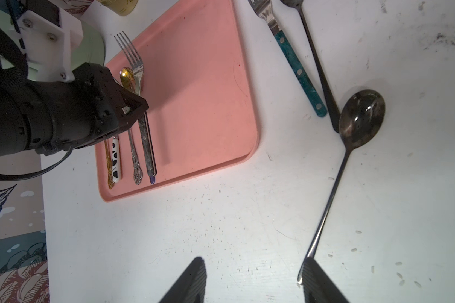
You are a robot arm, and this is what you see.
Prompt: By how much, and which way, is the black spoon at 362,116 off to the side of the gripper?
Response: 10.5 cm to the right

Prompt: In this picture, how far from the camera is the black spoon at 362,116?
Response: around 18.0 cm

Prompt: Give the vertical distance between the gripper's pointing direction and the black spoon at 362,116 in the hand-mounted camera view.
Response: 4.5 cm up

